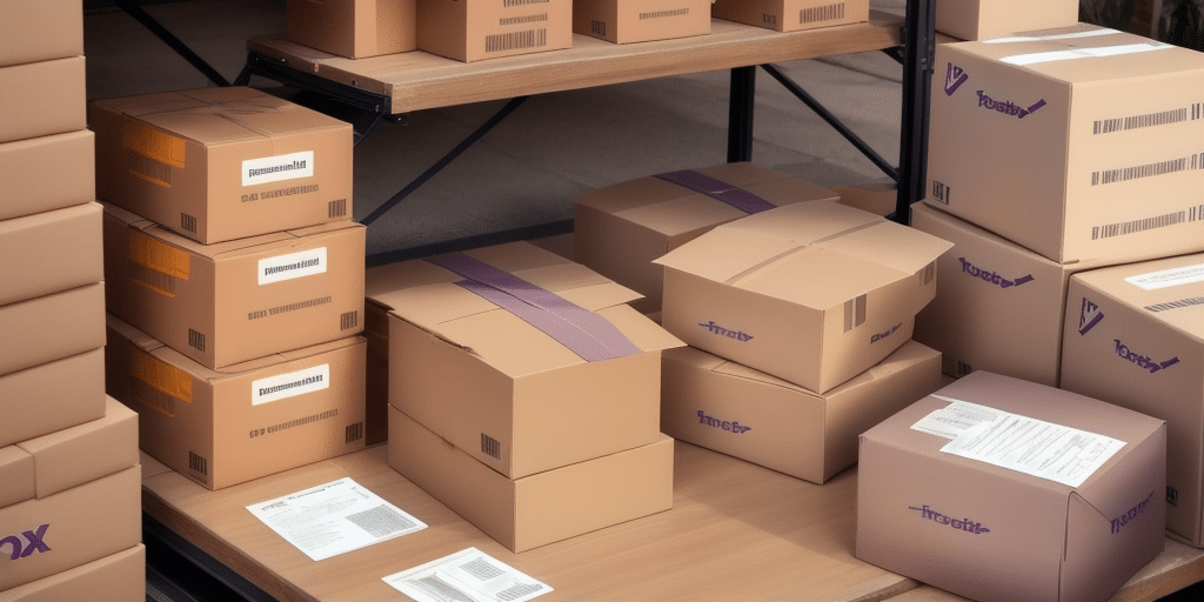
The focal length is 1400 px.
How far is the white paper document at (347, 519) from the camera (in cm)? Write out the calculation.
Opposite edges: (246, 507), (427, 526)
Real span ≈ 32.1 cm
Span in pixels = sqrt((427 - 246)^2 + (526 - 507)^2) = 182 px
Depth = focal length * real span / span in pixels = 1400 * 32.1 / 182 = 246.9 cm
